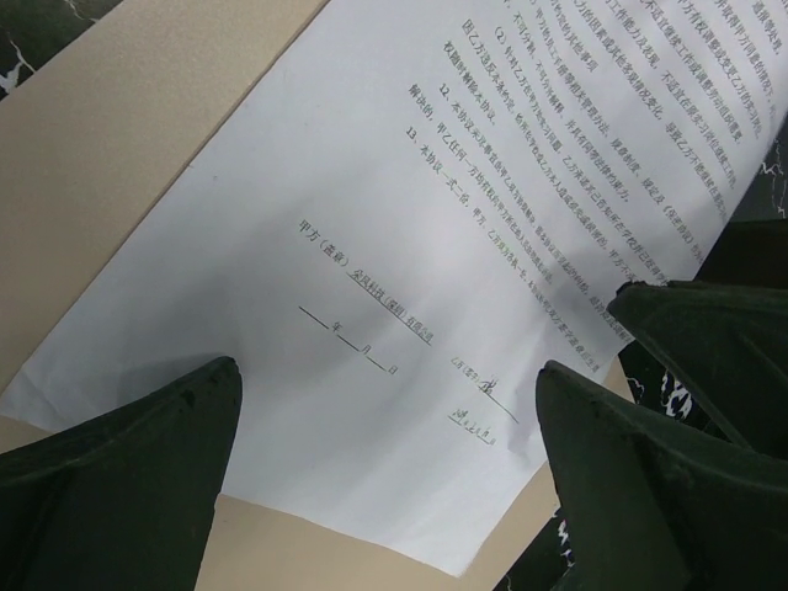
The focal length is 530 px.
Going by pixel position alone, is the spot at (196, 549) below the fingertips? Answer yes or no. yes
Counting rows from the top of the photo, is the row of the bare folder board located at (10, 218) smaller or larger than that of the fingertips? smaller
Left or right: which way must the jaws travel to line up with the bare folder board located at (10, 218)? left
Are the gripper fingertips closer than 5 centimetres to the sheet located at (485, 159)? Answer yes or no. no
